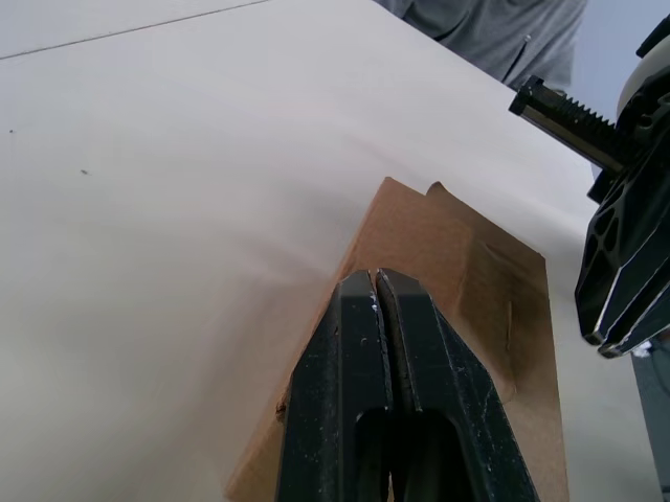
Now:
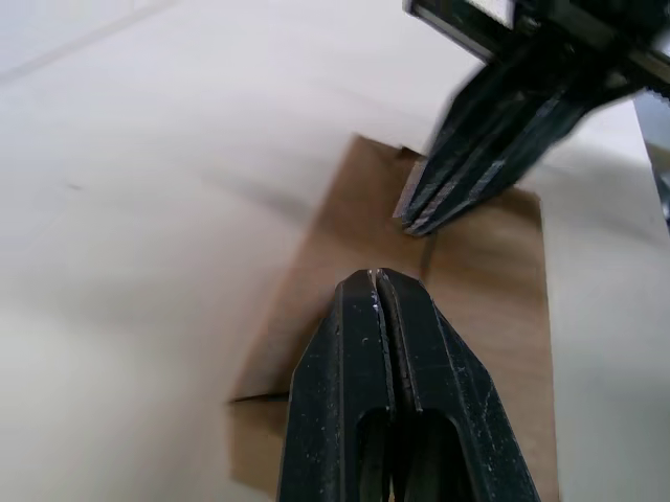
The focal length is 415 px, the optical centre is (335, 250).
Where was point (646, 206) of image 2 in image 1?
hidden
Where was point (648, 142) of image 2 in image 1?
hidden
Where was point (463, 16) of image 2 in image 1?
moved
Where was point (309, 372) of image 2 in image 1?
on the gripper
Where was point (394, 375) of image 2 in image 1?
on the gripper
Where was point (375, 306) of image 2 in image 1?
on the gripper
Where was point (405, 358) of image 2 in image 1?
on the gripper
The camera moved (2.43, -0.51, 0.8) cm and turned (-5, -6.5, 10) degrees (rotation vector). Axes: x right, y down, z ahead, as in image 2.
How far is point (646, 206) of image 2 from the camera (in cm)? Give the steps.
Same point in image 1: hidden, so can't triangulate
Depth ~ 25.6 cm
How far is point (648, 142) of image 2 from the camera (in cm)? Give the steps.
Same point in image 1: hidden, so can't triangulate
Depth ~ 31.0 cm
